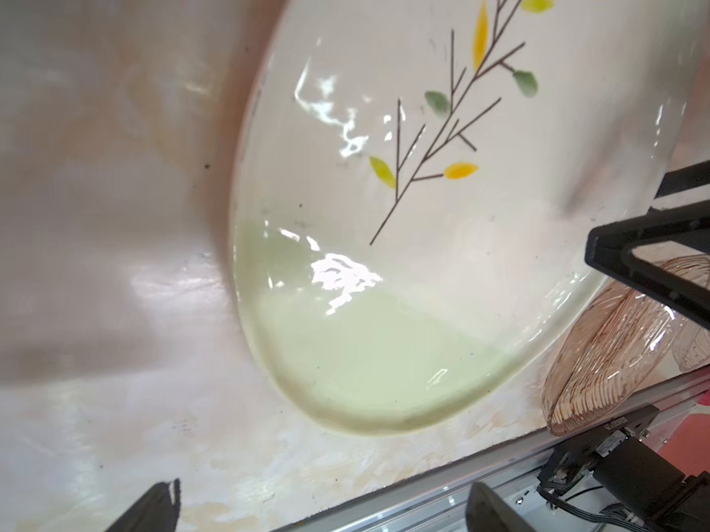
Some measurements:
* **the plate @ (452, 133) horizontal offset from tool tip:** Right: 4.6 centimetres
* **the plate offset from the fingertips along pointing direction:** 7.1 centimetres
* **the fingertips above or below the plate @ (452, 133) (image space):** Below
